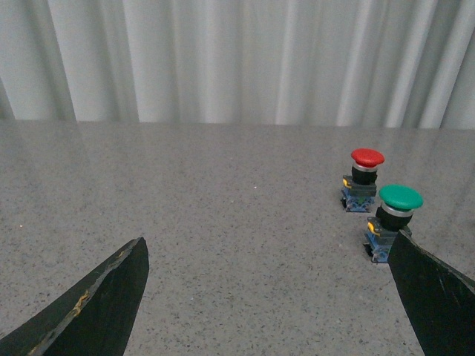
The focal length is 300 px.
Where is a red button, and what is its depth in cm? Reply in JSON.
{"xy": [367, 157], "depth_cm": 35.0}
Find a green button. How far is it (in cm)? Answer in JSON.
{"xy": [399, 196], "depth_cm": 27.8}
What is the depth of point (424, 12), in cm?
55.3
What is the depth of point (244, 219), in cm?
36.4
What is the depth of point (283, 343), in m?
0.227
